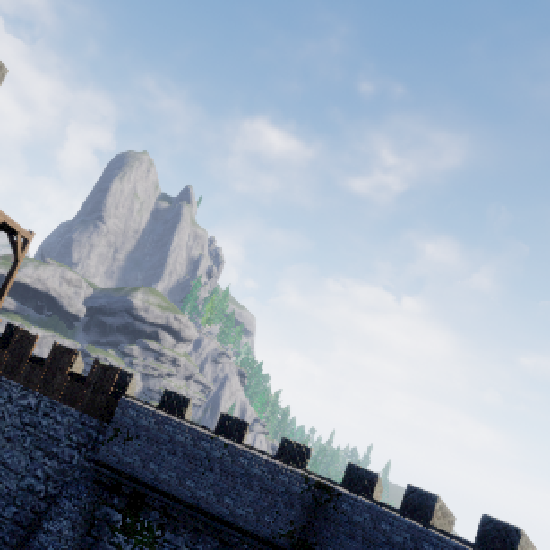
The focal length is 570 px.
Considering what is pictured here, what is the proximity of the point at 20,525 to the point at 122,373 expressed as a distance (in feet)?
26.1

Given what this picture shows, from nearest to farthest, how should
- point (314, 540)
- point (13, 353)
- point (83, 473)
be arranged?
1. point (314, 540)
2. point (83, 473)
3. point (13, 353)

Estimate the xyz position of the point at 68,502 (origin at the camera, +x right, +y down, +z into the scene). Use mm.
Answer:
(-7823, 8666, 20465)

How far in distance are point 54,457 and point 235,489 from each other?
7376mm

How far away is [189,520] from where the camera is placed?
20.8m

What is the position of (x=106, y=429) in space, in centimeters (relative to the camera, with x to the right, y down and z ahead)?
(-675, 617, 2185)

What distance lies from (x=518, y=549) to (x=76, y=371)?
19.0 m

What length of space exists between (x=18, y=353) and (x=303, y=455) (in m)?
13.0

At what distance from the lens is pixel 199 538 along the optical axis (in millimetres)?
20644

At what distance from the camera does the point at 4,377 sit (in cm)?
2255

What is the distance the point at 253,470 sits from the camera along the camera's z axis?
20821mm

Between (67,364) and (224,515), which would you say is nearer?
(224,515)

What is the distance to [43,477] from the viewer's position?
21366 millimetres

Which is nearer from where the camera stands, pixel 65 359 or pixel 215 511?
pixel 215 511

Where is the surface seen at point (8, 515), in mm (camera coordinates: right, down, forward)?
(-10588, 9590, 20977)

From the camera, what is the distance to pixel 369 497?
23958 mm

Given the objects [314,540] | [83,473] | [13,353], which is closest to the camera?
[314,540]

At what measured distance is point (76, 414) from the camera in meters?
22.0

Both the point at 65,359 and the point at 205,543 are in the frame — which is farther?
the point at 65,359

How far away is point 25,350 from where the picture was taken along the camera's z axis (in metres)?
22.8

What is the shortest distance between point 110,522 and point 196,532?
336cm

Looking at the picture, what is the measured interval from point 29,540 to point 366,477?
1374cm

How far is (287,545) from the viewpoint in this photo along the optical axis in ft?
65.8
